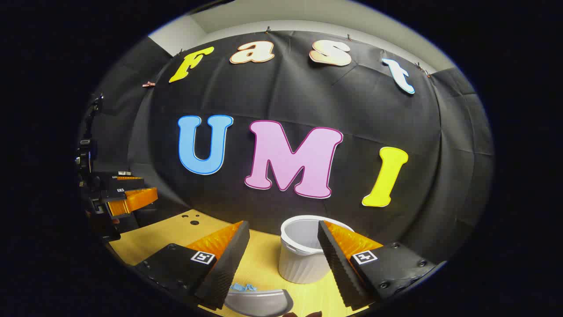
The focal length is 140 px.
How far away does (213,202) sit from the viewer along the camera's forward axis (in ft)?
1.951

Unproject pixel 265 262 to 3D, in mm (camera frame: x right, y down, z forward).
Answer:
(-67, 440, 412)

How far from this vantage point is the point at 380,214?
0.479 meters

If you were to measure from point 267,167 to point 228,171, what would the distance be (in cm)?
17.1

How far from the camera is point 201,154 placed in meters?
0.553

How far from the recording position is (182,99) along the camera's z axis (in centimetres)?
50.3

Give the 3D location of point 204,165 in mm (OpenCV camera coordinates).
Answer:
(-344, 19, 553)

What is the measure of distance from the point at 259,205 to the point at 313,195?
228 millimetres

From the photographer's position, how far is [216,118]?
0.498 m

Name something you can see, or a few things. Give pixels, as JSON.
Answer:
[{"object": "dustpan", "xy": [259, 303]}, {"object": "bin", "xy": [299, 259]}]

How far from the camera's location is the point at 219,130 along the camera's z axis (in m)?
0.507

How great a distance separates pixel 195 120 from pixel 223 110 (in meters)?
0.155

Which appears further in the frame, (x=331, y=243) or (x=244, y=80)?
(x=244, y=80)

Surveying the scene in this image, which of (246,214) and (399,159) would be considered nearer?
(399,159)

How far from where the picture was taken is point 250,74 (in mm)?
449

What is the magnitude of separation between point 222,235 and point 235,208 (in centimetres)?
53.2

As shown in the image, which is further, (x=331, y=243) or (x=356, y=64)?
(x=356, y=64)

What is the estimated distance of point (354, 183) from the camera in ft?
1.554
